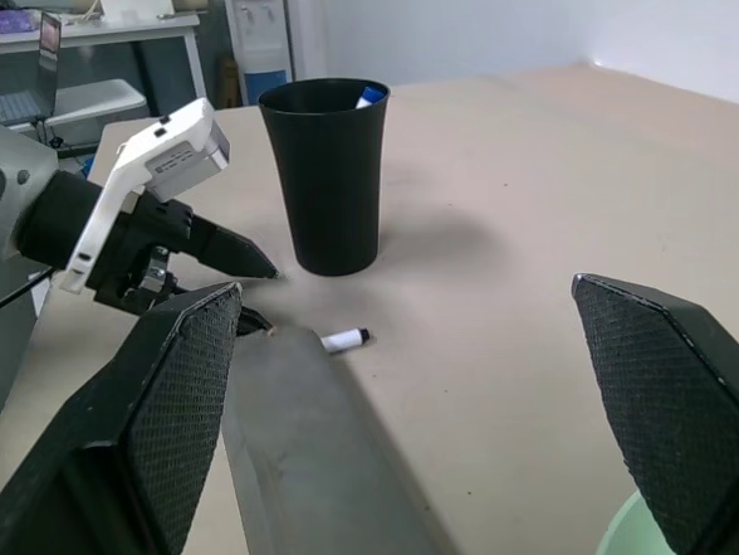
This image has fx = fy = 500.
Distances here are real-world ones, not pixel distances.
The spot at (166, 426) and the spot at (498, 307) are two hundred sixty-two millimetres apart.
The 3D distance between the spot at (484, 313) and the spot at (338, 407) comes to one hundred twenty-one millimetres.
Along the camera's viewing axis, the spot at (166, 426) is sixty-six millimetres out.
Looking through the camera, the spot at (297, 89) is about three hundred thirty-five millimetres away.
